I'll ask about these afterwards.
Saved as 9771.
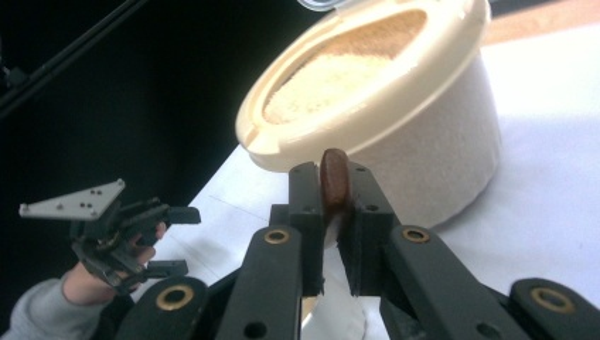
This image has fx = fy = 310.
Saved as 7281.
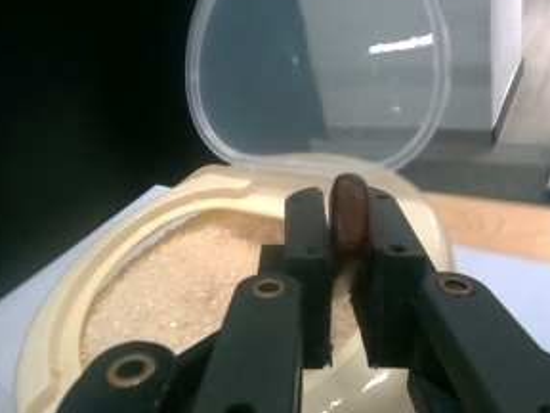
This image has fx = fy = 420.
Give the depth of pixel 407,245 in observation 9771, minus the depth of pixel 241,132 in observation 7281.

-7.4 inches

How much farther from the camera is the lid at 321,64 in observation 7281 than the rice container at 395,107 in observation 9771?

1.9 inches

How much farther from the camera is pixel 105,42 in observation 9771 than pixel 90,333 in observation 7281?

31.9 inches

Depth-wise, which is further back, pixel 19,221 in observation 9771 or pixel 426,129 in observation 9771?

pixel 19,221 in observation 9771

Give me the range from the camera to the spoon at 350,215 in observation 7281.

about 3.4 inches

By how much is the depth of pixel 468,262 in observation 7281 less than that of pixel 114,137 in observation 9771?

27.7 inches

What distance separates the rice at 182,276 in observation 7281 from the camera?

about 8.8 inches

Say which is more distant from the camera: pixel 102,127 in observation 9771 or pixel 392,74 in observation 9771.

pixel 102,127 in observation 9771

